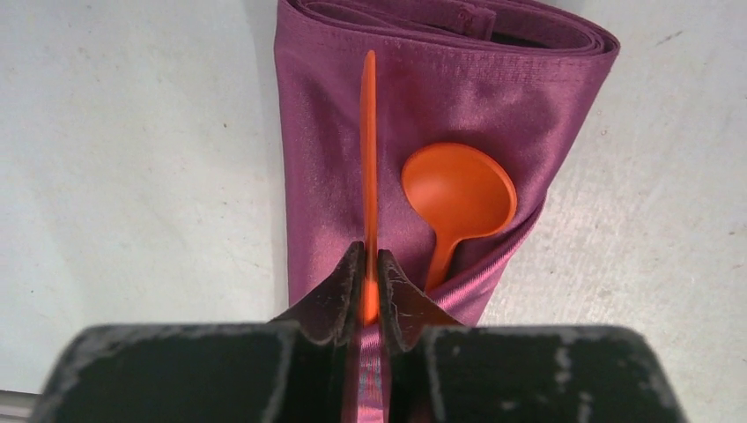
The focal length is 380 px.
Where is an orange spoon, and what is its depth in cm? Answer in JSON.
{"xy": [460, 191], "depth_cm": 13.1}
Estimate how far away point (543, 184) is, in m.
0.12
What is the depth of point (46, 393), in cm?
3.1
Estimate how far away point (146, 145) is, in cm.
16.0
